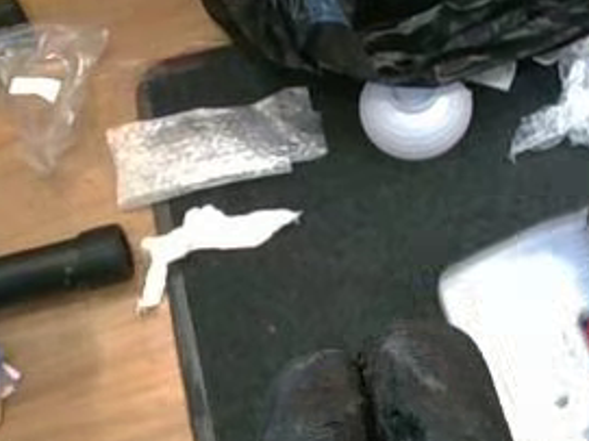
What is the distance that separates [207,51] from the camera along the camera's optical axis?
0.942m

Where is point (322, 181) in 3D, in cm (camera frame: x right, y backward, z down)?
(2.9, -83.9, -3.7)

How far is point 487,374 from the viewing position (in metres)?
0.083

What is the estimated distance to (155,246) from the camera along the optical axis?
0.831 m

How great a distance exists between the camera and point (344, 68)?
2.402ft

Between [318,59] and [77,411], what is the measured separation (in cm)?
37.9

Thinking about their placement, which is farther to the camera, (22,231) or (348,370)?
(22,231)

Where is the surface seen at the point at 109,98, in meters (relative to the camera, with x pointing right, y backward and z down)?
(-0.193, -0.930, -0.128)

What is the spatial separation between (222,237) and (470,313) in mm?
241

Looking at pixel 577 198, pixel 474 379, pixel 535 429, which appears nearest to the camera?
pixel 474 379

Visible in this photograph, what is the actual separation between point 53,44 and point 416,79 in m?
0.413

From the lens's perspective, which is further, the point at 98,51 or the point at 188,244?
the point at 98,51

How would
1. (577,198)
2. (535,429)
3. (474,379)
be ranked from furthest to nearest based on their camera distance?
(577,198) → (535,429) → (474,379)

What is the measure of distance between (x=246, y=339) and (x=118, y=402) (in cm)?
12.9

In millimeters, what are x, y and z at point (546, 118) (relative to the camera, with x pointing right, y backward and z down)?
(236, -811, -95)

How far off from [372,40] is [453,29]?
7.9 centimetres

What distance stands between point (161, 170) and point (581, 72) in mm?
406

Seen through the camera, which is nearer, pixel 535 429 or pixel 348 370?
pixel 348 370

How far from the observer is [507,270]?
29.26 inches

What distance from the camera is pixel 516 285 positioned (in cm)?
73.5

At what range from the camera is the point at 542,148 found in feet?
2.676

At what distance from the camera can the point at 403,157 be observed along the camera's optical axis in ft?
2.722

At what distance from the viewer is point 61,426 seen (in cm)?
78.9
